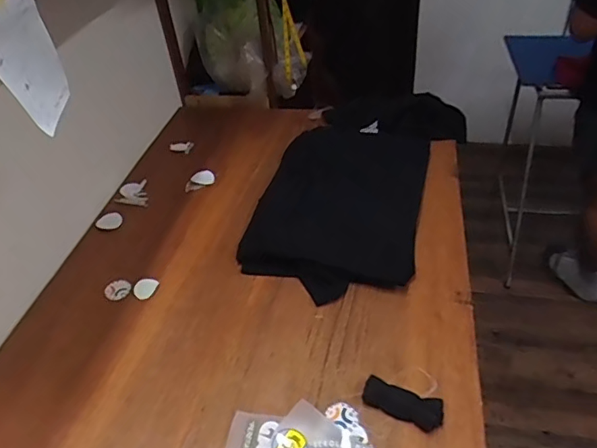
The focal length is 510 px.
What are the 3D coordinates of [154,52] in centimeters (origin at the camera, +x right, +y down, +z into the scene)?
(-45.0, -53.6, 160.8)

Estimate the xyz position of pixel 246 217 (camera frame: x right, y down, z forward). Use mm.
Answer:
(-127, -15, 1263)

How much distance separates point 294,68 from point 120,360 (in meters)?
1.038

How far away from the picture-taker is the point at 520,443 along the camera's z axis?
1612 millimetres

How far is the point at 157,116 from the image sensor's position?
1.665 m

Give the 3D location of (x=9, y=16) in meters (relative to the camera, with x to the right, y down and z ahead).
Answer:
(-0.327, -0.235, 0.582)

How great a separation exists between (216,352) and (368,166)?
0.669m

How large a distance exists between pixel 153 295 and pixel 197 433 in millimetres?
343

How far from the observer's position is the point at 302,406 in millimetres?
799

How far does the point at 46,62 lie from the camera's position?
2.113 feet

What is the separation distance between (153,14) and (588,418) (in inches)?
73.78

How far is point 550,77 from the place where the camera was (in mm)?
1674

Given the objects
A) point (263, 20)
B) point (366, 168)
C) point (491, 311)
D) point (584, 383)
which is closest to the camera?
point (366, 168)

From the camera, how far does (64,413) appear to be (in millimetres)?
908

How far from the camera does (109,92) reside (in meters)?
1.529

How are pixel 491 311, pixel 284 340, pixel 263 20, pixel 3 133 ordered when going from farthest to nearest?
pixel 491 311 → pixel 263 20 → pixel 3 133 → pixel 284 340

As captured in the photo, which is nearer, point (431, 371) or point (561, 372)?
point (431, 371)

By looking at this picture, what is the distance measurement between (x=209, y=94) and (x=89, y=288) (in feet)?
2.772

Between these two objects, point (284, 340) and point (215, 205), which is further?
point (215, 205)

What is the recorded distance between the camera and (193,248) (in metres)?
1.189

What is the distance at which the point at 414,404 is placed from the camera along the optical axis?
0.842 metres

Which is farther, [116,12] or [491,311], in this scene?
[491,311]

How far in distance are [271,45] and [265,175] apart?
468 mm
